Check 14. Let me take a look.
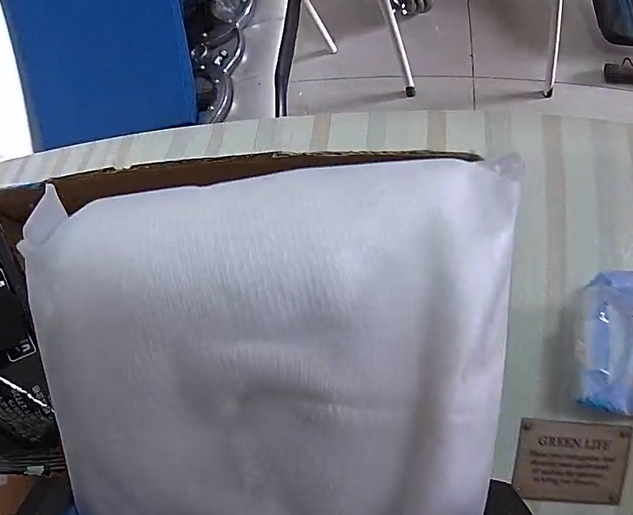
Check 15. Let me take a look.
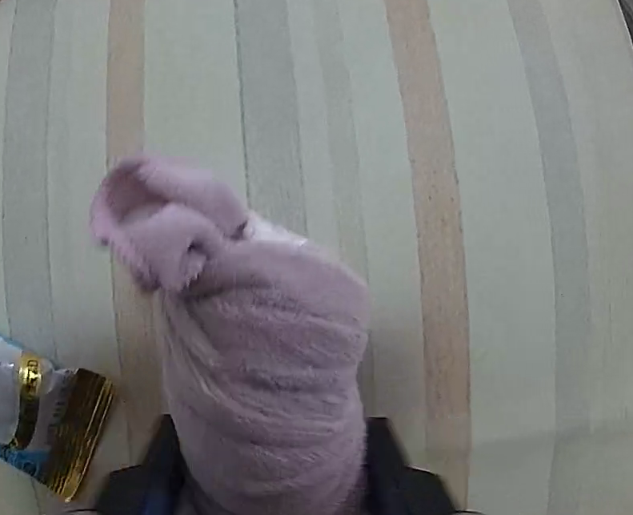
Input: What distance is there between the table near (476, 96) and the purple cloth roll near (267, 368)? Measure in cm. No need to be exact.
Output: 9
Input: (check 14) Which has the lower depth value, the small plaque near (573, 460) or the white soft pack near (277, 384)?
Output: white soft pack
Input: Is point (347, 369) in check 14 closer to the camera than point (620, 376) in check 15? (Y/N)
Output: Y
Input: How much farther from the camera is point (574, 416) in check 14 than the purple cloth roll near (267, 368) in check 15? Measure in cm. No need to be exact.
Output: 18
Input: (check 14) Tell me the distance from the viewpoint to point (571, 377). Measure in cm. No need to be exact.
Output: 27
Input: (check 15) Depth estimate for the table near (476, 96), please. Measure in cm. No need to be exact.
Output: 13
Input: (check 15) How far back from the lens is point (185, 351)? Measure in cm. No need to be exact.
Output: 9
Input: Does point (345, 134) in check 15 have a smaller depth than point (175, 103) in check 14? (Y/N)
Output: Y
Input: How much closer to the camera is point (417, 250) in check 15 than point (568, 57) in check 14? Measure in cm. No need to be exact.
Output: 91
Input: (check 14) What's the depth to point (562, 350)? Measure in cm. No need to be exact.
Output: 28
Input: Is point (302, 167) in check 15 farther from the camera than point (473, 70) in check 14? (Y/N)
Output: N
